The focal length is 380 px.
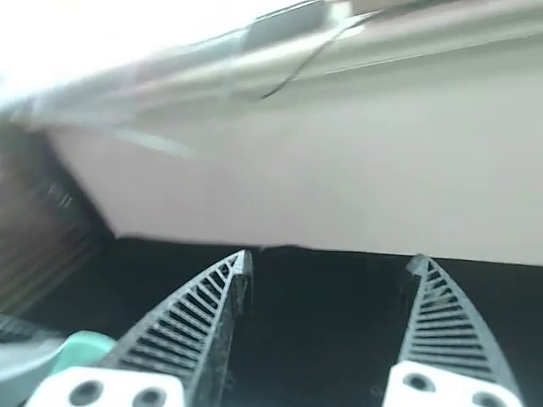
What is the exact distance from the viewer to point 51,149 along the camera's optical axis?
1.971ft

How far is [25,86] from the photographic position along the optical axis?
0.41m

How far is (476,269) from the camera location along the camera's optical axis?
1.375 feet

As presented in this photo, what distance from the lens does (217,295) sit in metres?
0.11

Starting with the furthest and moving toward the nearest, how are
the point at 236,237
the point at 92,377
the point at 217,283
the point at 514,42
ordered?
the point at 236,237 > the point at 514,42 > the point at 217,283 > the point at 92,377

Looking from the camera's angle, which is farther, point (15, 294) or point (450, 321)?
point (15, 294)

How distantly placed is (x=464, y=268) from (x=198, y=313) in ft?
1.30

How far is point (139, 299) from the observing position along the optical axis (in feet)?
1.86

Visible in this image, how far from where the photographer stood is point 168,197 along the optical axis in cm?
57.3

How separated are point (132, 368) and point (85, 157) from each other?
0.58 m

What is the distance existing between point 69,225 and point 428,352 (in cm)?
69.2

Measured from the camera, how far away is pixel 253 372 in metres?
0.41

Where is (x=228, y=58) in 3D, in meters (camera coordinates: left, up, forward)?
(0.042, 0.115, 0.305)

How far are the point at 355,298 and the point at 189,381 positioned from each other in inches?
15.30

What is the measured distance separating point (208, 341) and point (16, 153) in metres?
0.62

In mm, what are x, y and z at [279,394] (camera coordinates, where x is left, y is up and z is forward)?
(2, -190, 382)

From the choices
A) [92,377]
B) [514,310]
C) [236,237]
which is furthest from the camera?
[236,237]

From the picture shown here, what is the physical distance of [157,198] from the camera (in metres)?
0.58

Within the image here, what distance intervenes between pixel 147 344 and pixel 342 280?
0.41 meters

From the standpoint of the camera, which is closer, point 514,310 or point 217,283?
point 217,283

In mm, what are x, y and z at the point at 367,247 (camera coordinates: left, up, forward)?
(-106, -53, 470)

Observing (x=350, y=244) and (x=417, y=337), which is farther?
(x=350, y=244)

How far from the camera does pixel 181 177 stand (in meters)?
0.53
